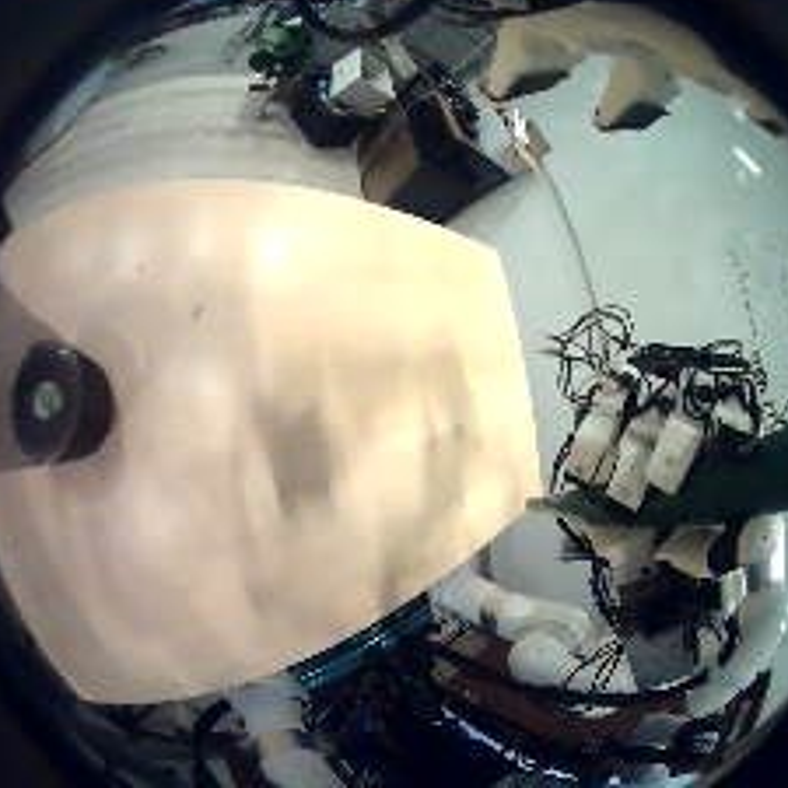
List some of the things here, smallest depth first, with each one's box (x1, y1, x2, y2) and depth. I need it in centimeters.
1. white power adapter: [606, 406, 665, 511], 10.1 cm
2. white power adapter: [564, 378, 627, 483], 13.9 cm

